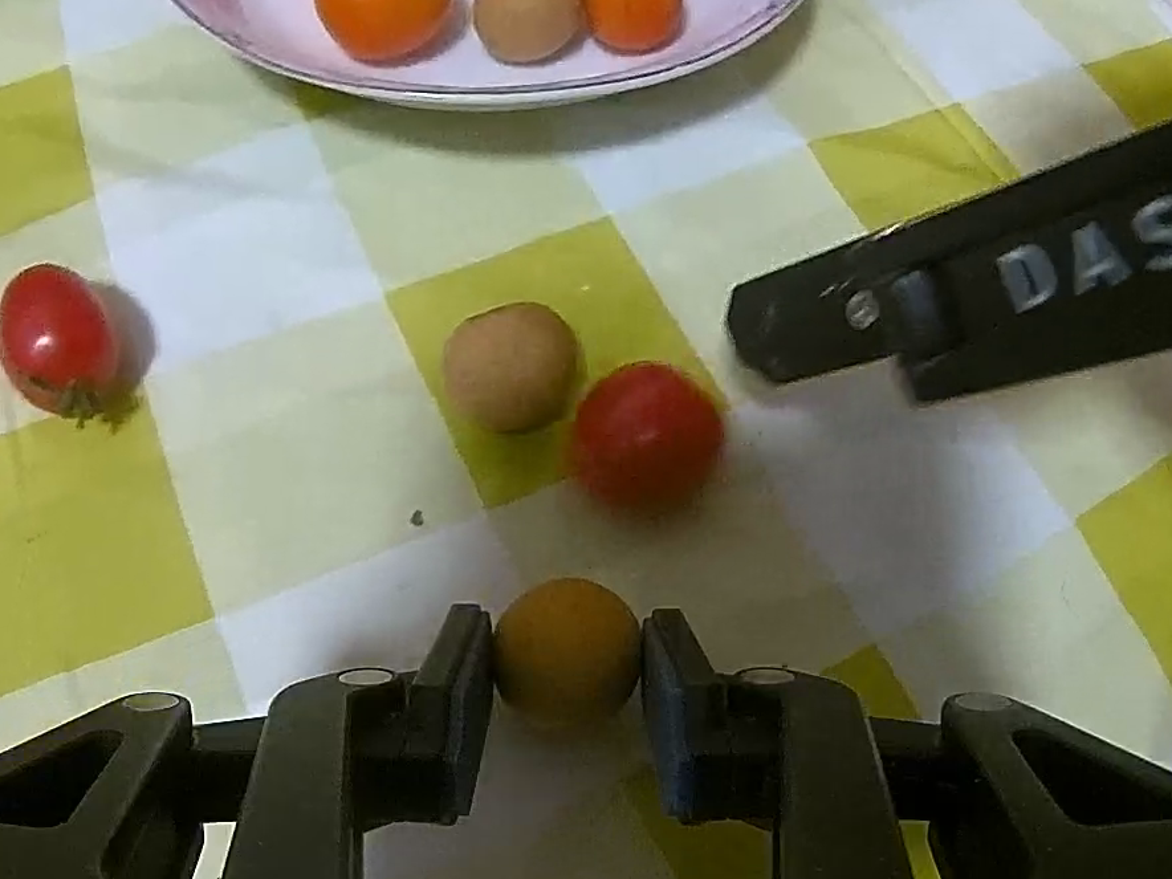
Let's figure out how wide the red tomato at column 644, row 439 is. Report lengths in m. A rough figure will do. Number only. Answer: 0.03
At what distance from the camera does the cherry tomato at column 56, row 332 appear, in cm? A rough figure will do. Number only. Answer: 18
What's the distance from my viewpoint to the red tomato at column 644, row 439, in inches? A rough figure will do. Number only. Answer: 7
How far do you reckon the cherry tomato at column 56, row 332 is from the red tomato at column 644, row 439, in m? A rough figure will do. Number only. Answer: 0.12
